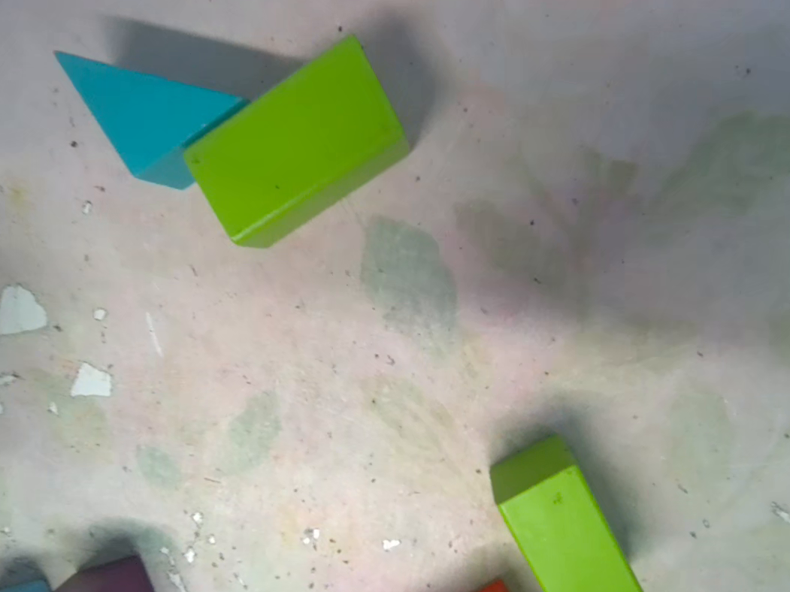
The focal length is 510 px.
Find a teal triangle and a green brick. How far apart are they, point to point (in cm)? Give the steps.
Teal triangle: pixel (155, 115), depth ≈ 15.0 cm
Green brick: pixel (315, 137), depth ≈ 14.9 cm
Gap in the image plane ≈ 4.8 cm
Depth gap = 15.0 − 14.9 = 0.1 cm
Distance = √(gap in the image plane² + depth gap²) = √(4.8² + 0.1²) = 4.8 cm
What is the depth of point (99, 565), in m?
0.21
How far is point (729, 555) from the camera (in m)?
0.20
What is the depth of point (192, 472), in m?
0.20
